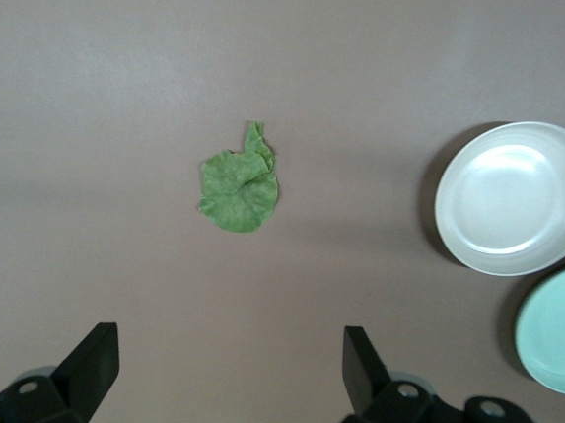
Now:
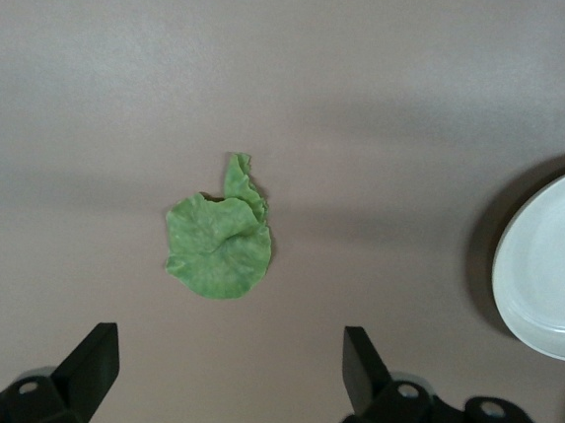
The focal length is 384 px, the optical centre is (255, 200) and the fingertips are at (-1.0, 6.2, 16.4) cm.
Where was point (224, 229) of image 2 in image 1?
[244, 174]
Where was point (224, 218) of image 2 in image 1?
[244, 166]
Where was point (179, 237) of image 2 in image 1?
[211, 181]
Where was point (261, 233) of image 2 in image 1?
[270, 179]
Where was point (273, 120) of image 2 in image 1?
[280, 98]
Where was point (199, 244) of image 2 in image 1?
[225, 187]
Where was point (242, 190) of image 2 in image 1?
[257, 147]
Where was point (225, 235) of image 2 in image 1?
[244, 179]
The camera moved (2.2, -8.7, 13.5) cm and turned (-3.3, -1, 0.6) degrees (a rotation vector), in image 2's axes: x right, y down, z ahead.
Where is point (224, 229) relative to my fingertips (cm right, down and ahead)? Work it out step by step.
Match in image 1: (244, 174)
Lens distortion: small
Corrected for the turn = (244, 174) rotated by (3.3, 1, -0.6) degrees = (250, 152)
Parallax in y = 152 - 229 = -77 px
Pixels from centre = 152 - 200 = -48 px
Depth = (focal length × move down - pixels from centre × move ahead) / parallax = (384 × (-8.7) - (-48) × 13.5) / (-77) = (-3340.8 - (-648)) / (-77) = -2692.8 / (-77) = 35.0 cm
Right of the camera = (x - centre x) × depth / focal length = (224 - 255) × 35.0 / 384 = -2.8 cm
Down from the camera = (y - centre y) × depth / focal length = (229 - 200) × 35.0 / 384 = 2.6 cm
From the fingertips = (right, down, depth) - fingertips = (-2.8, 2.6, 35.0) - (-1.0, 6.2, 16.4) = (-1.8, -3.6, 18.6) cm
Is that point where the fingertips would close? no
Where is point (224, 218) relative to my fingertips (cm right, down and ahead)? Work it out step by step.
Match in image 1: (244, 166)
Lens distortion: small
Corrected for the turn = (244, 166) rotated by (3.3, 1, -0.6) degrees = (250, 144)
Parallax in y = 144 - 218 = -74 px
Pixels from centre = 144 - 200 = -56 px
Depth = (focal length × move down - pixels from centre × move ahead) / parallax = (384 × (-8.7) - (-56) × 13.5) / (-74) = (-3340.8 - (-756)) / (-74) = -2584.8 / (-74) = 34.9 cm
Right of the camera = (x - centre x) × depth / focal length = (224 - 255) × 34.9 / 384 = -2.8 cm
Down from the camera = (y - centre y) × depth / focal length = (218 - 200) × 34.9 / 384 = 1.6 cm
From the fingertips = (right, down, depth) - fingertips = (-2.8, 1.6, 34.9) - (-1.0, 6.2, 16.4) = (-1.8, -4.6, 18.5) cm
Is that point where the fingertips would close? no
